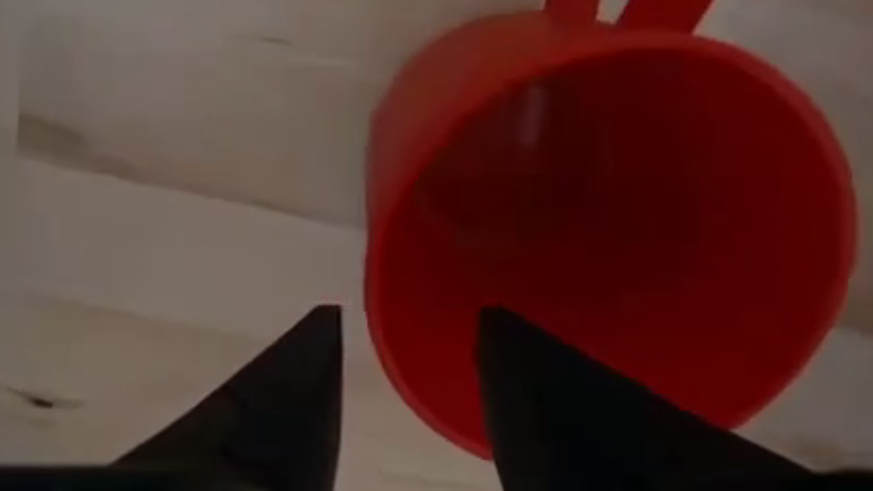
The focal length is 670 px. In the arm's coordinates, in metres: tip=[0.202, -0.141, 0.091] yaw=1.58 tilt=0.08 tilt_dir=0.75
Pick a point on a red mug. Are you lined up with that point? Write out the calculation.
Red mug: at (611, 186)
Where the gripper would land: (369, 155)
Offset right in the image ≈ 0.068 m
Offset up in the image ≈ -0.005 m
Image right, in the arm's axes = (cos(yaw), sin(yaw)) = (cos(1.58), sin(1.58)) = (-0.009, 1.000)
Image up, in the arm's axes = (-sin(yaw), cos(yaw)) = (-1.000, -0.009)
Move = offset right * image right + offset up * image up = 0.068 * (-0.009, 1.000) + (-0.005) * (-1.000, -0.009) = (0.004, 0.068) m
New position = tip + move = (0.202, -0.141) + (0.004, 0.068) = (0.206, -0.073) m
Distance to move = sqrt(0.004^2 + 0.068^2) = 0.068 m
Lined up (within 0.02 m)? 0.068 >= 0.02, so no
